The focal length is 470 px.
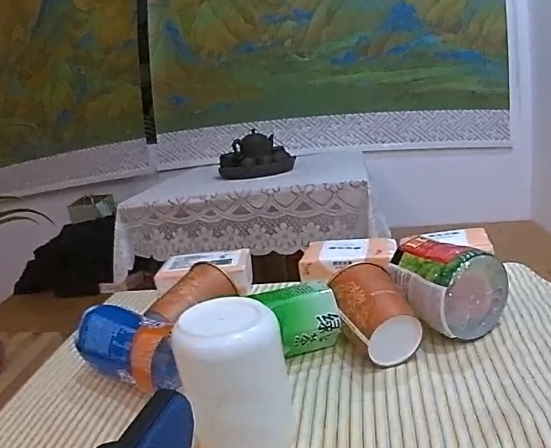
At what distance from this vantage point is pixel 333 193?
1199 mm

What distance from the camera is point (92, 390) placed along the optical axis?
1.311 ft

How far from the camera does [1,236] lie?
2.169m

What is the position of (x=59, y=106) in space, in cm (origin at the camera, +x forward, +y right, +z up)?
(195.7, -100.6, 53.4)

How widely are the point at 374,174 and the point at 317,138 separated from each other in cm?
27.1

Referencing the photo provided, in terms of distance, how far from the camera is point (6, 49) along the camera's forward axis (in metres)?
1.919

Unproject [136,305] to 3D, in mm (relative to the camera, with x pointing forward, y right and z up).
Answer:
(589, -183, -101)

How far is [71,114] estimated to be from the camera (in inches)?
77.06

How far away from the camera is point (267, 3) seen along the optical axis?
1.744 m

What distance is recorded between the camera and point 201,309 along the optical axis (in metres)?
0.312

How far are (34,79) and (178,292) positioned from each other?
6.461 feet

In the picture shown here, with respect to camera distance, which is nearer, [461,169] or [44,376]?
[44,376]

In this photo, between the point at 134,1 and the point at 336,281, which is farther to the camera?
the point at 134,1

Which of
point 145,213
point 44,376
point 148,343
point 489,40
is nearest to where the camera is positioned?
point 148,343

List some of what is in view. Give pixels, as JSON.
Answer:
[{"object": "orange boxes", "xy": [237, 271]}]

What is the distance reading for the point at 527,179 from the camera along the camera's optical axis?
5.800 feet

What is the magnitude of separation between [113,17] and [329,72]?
3.183 ft

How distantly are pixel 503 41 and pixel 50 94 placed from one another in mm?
1965
